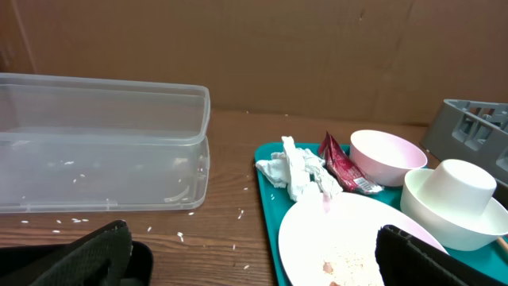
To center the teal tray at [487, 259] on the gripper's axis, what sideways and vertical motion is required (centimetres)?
28.1 right; 18.8 down
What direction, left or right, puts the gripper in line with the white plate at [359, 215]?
right
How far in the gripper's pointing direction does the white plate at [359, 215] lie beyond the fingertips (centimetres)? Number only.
17.9
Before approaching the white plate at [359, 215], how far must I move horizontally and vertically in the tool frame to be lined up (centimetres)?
13.1 right; 15.0 down
